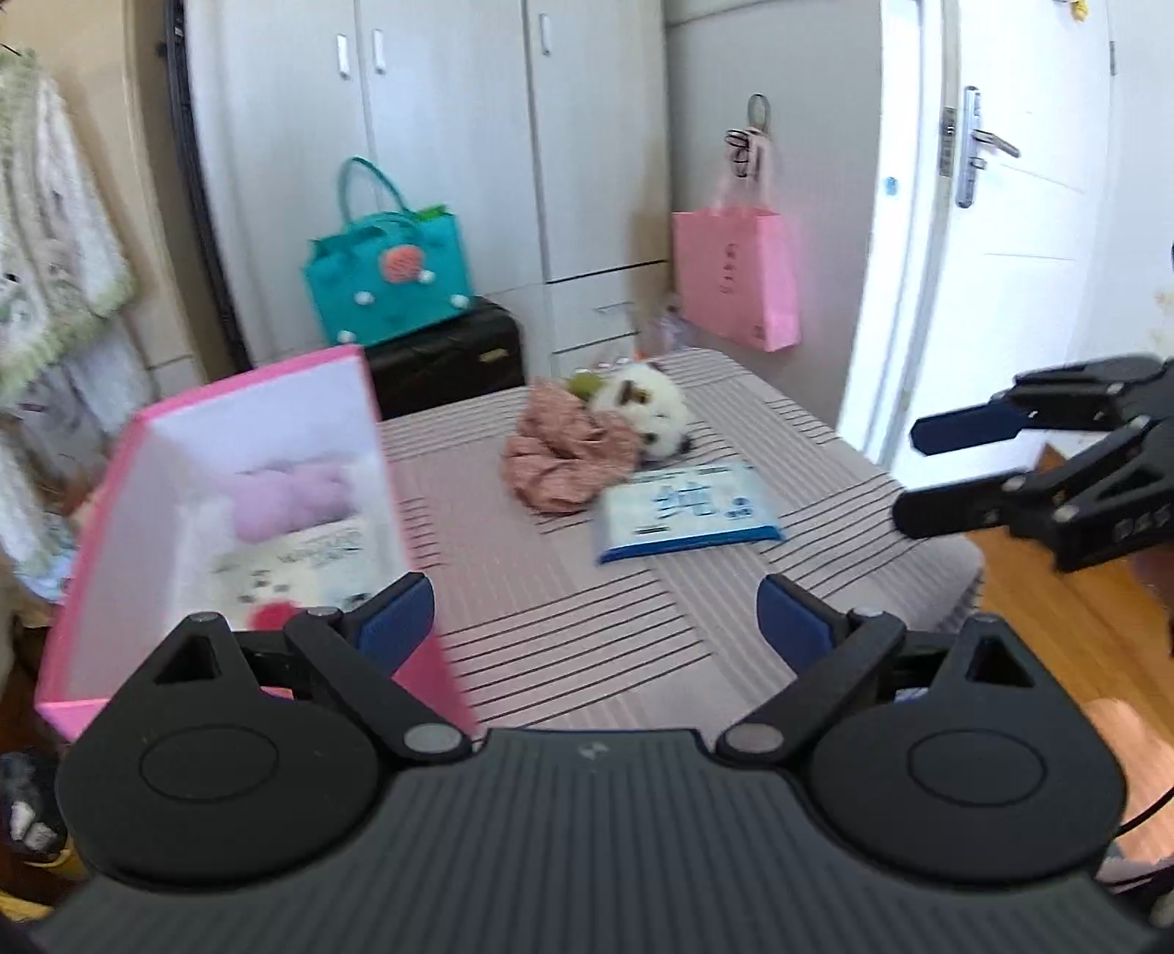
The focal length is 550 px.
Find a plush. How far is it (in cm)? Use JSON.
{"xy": [637, 392], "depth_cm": 40.1}
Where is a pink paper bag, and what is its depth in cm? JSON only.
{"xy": [735, 269], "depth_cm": 101.0}
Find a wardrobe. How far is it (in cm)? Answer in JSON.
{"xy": [519, 114], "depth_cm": 101.0}
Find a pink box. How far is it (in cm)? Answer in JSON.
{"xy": [148, 544], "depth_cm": 29.9}
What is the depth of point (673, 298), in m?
1.360
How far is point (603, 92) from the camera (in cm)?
105.4
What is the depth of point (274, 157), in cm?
83.0
